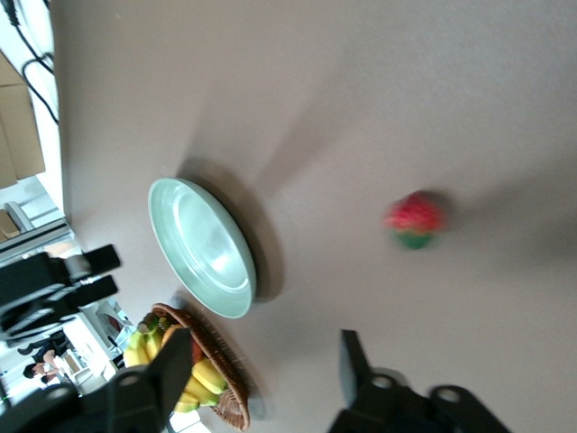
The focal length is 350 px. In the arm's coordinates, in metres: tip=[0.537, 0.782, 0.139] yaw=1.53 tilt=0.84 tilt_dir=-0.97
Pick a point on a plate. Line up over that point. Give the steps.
Plate: pixel (199, 236)
Where the gripper would land: (394, 230)
Offset right in the picture ≈ -0.266 m
Offset up in the picture ≈ -0.137 m
Picture right, in the arm's axes = (cos(yaw), sin(yaw)) = (cos(1.53), sin(1.53)) = (0.041, 0.999)
Picture up, in the arm's axes = (-sin(yaw), cos(yaw)) = (-0.999, 0.041)
Move = offset right * picture right + offset up * picture up = -0.266 * (0.041, 0.999) + (-0.137) * (-0.999, 0.041) = (0.126, -0.271) m
Target = tip + move = (0.537, 0.782) + (0.126, -0.271) = (0.663, 0.511) m
Distance to move = sqrt(0.126^2 + (-0.271)^2) = 0.299 m
Already lined up (within 0.02 m)? 0.299 >= 0.02, so no
